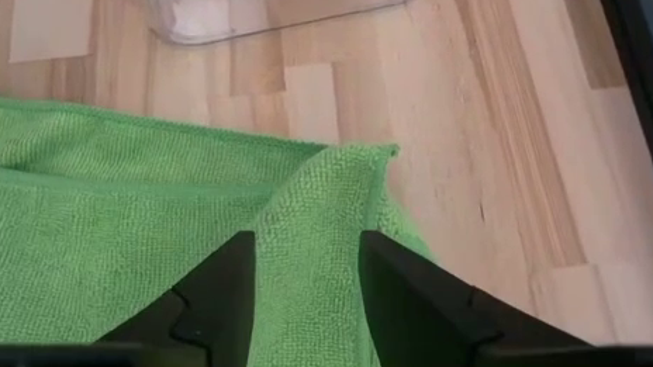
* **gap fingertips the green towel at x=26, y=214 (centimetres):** 15.9
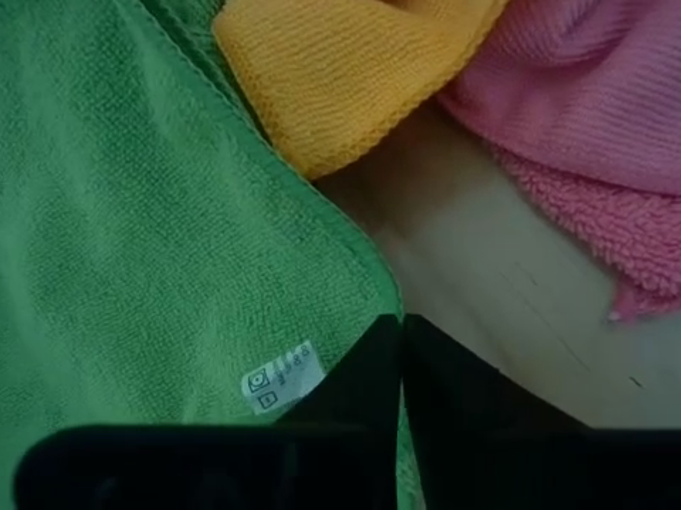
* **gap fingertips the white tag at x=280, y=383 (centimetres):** 3.7
